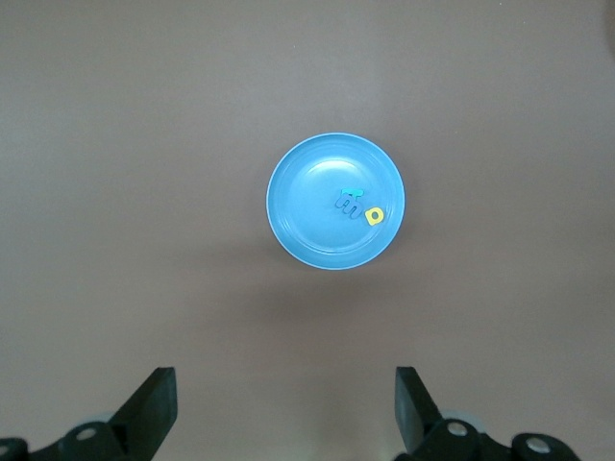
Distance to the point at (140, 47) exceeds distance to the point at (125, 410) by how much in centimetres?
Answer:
39.9
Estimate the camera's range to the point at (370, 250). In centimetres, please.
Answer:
54.8
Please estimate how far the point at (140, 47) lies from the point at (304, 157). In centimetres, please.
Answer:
27.4
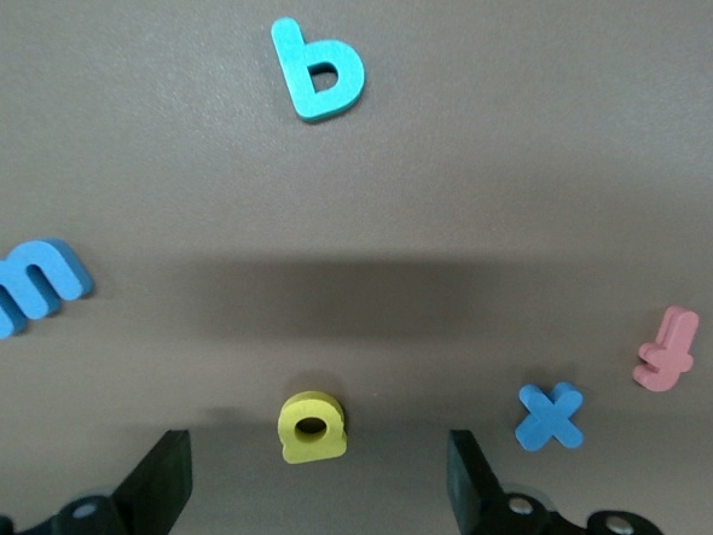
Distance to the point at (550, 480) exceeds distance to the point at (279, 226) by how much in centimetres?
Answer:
2.6
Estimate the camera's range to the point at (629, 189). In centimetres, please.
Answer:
17.1
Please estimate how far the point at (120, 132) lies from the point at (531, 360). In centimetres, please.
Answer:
17.0
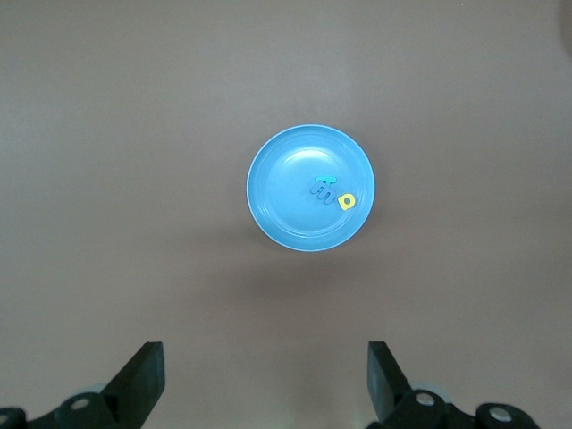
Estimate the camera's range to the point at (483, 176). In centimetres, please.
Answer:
55.1
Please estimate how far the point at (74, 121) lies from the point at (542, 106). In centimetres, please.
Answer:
72.7
